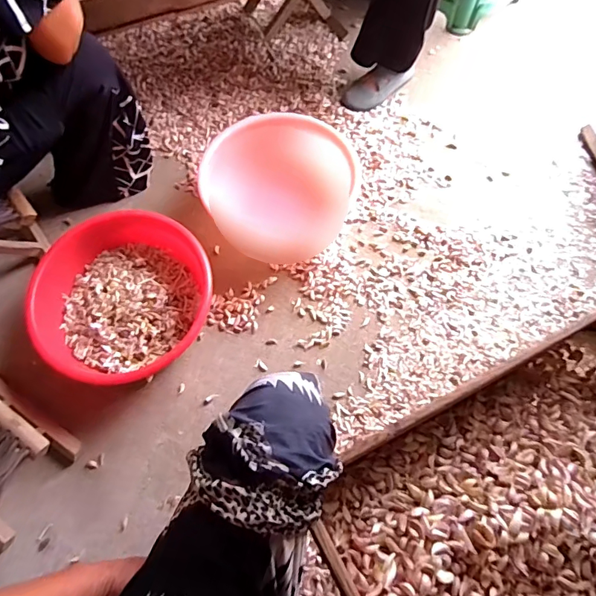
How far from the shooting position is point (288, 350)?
3.241 ft

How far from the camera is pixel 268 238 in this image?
1.057 meters

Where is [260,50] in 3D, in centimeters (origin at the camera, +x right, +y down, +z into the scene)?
(-11.0, -69.5, 129.4)

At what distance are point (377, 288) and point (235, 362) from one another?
0.352 m

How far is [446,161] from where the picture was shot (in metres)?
1.182

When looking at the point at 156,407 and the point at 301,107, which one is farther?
the point at 301,107

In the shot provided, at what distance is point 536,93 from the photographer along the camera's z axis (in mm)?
1270

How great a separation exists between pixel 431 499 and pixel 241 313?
569 mm

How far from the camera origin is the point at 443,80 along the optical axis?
1.291m

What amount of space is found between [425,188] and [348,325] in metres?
0.406

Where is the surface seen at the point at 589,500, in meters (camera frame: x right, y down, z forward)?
(0.334, 0.235, 0.563)

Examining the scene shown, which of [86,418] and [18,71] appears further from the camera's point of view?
[86,418]

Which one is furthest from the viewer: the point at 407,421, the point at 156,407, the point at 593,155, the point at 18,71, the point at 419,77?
the point at 419,77

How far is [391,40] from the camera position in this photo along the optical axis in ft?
3.700

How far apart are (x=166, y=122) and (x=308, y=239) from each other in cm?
53.3

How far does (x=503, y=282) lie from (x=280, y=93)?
29.54 inches

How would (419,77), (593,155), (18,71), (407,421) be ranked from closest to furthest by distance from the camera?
(407,421), (18,71), (593,155), (419,77)

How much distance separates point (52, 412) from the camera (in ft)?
3.304

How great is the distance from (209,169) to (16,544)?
84.6cm

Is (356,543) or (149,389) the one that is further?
(149,389)

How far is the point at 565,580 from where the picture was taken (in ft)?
1.796

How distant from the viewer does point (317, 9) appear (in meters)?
1.362

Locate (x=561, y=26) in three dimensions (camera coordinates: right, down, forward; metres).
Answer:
(0.724, -0.753, 1.335)
